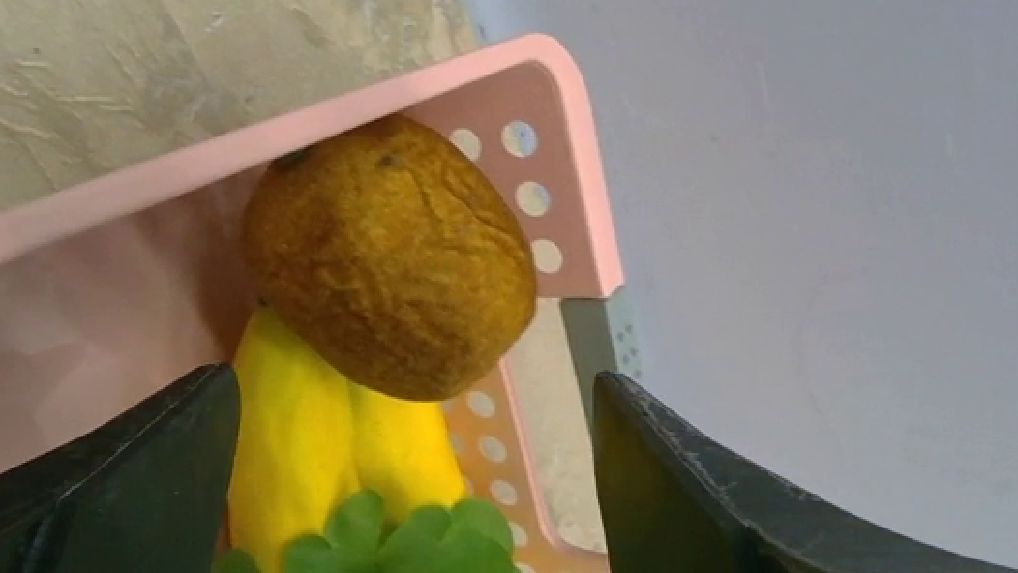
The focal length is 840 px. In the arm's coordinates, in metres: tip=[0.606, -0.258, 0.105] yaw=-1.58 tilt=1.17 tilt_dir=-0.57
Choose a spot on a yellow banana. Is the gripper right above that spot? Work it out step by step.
Yellow banana: pixel (291, 459)
Going straight down, the gripper lands at: (159, 365)
Offset right in the image ≈ 0.015 m
Offset up in the image ≈ -0.021 m
Image right, in the arm's axes = (cos(yaw), sin(yaw)) = (cos(-1.58), sin(-1.58)) = (-0.009, -1.000)
Image up, in the arm's axes = (-sin(yaw), cos(yaw)) = (1.000, -0.009)
Move = offset right · image right + offset up · image up = 0.015 · (-0.009, -1.000) + (-0.021) · (1.000, -0.009) = (-0.021, -0.015) m
New position = tip + move = (0.606, -0.258) + (-0.021, -0.015) = (0.585, -0.273) m
Distance to move = √((-0.021)² + (-0.015)²) = 0.026 m
Lined up (within 0.02 m)? 0.026 ≥ 0.02, so no
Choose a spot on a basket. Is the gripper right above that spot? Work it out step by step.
Basket: pixel (76, 295)
Going straight down, the gripper lands at: (159, 365)
Offset right in the image ≈ -0.021 m
Offset up in the image ≈ 0.016 m
Image right, in the arm's axes = (cos(yaw), sin(yaw)) = (cos(-1.58), sin(-1.58)) = (-0.009, -1.000)
Image up, in the arm's axes = (-sin(yaw), cos(yaw)) = (1.000, -0.009)
Move = offset right · image right + offset up · image up = -0.021 · (-0.009, -1.000) + 0.016 · (1.000, -0.009) = (0.016, 0.021) m
New position = tip + move = (0.606, -0.258) + (0.016, 0.021) = (0.622, -0.237) m
Distance to move = √(0.016² + 0.021²) = 0.026 m
Lined up (within 0.02 m)? 0.026 ≥ 0.02, so no
